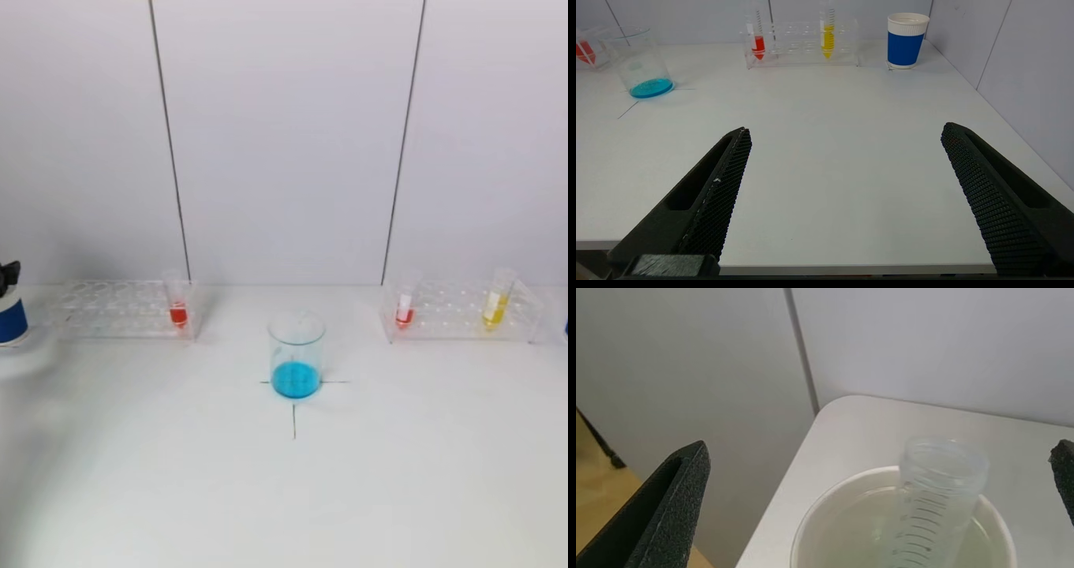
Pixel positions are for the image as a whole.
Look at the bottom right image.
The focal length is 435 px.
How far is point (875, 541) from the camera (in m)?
0.196
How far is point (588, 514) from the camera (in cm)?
136.2
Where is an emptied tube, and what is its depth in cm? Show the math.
Pixel: (919, 550)
Edges: (885, 542), (954, 557)
Apparent size = sqrt((954 - 885)**2 + (557 - 542)**2) = 71 px
True size ~ 2.9 cm
Depth = focal length * true size / apparent size = 435 * 2.9 / 71 = 17.8 cm
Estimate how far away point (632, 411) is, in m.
0.607
